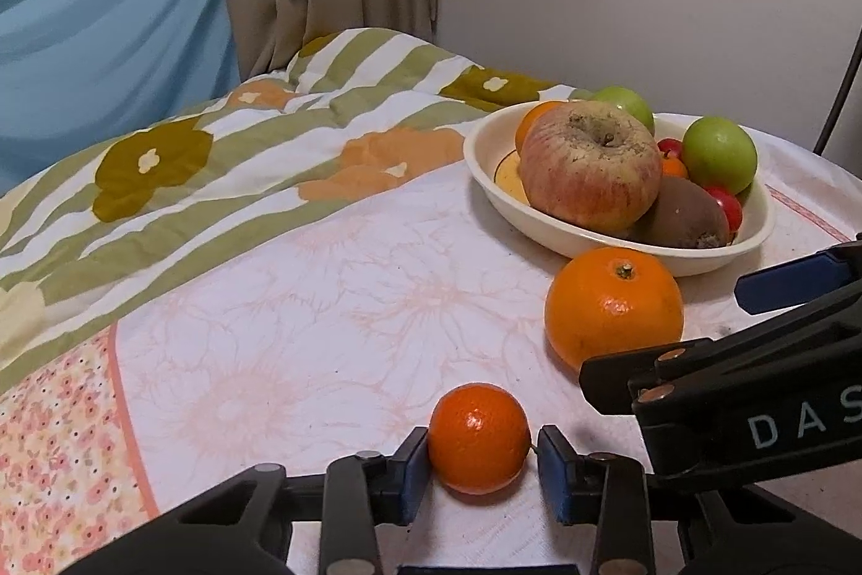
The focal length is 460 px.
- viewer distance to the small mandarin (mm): 134
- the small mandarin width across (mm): 32
